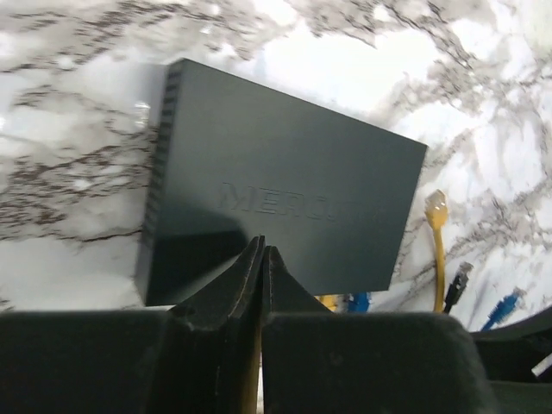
In this photo, of point (341, 241) and point (56, 148), the more distant one is point (341, 241).
Point (128, 355) appears at a camera distance of 1.2 inches.
The direct distance between point (452, 32) and point (56, 148) works out to 10.2 inches.
Seen from the camera, point (269, 165) lies at a depth of 6.0 inches.
From the lens, point (452, 32) is about 9.4 inches away.
Point (532, 176) sits 14.4 inches from the camera.
